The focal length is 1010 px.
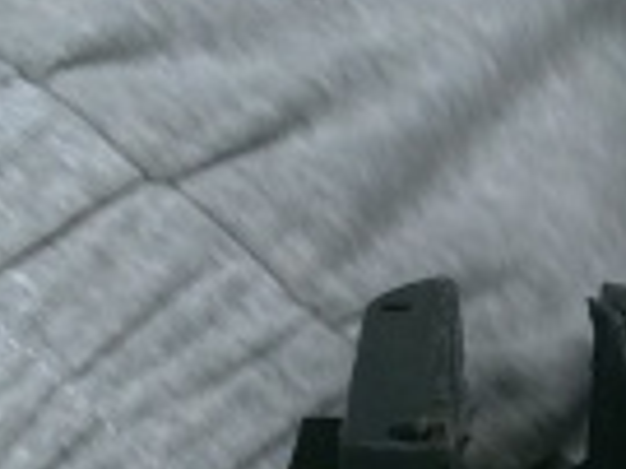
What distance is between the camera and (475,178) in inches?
5.04

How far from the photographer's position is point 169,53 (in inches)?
5.65

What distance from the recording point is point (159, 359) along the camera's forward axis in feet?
0.341

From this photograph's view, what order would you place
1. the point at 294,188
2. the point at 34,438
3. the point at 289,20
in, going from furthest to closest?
the point at 289,20 > the point at 294,188 > the point at 34,438

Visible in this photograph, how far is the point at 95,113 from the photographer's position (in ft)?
0.399

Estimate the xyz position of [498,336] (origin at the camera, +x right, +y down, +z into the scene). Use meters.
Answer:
(0.021, 0.012, 0.113)

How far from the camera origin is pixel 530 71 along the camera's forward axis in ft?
0.454

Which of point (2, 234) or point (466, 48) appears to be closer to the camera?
point (2, 234)

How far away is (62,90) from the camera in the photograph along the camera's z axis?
0.124 m

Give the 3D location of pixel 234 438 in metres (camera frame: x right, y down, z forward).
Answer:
(-0.008, 0.020, 0.100)

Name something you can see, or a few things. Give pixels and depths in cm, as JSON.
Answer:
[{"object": "hem", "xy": [39, 299], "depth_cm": 10.7}]

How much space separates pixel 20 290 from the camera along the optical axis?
0.108 m

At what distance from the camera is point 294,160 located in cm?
12.2

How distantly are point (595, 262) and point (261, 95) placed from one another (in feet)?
0.156

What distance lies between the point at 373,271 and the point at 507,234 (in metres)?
0.018

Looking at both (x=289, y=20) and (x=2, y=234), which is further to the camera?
(x=289, y=20)

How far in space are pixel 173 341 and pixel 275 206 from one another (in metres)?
0.021
